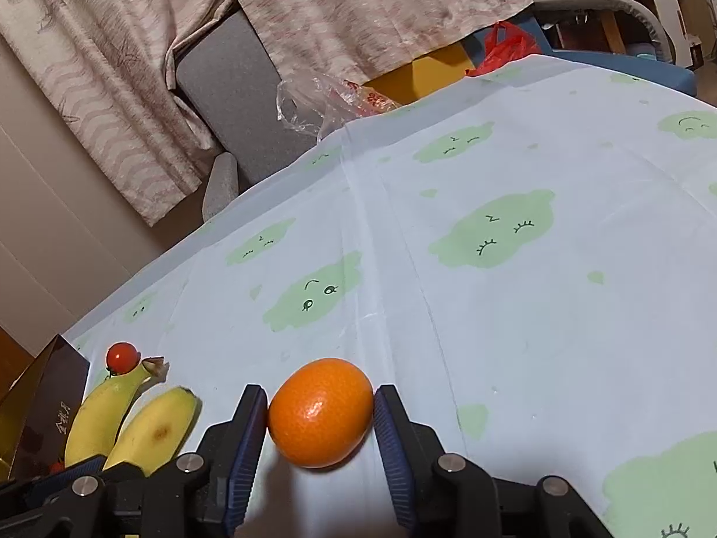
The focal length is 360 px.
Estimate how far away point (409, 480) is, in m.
0.07
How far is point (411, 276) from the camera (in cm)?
17.4
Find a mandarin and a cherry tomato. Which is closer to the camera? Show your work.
Mandarin: at (321, 411), depth ≈ 11.1 cm
Cherry tomato: at (121, 356), depth ≈ 27.0 cm
Comparison: 11.1 < 27.0
Answer: mandarin
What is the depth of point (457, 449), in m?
0.10
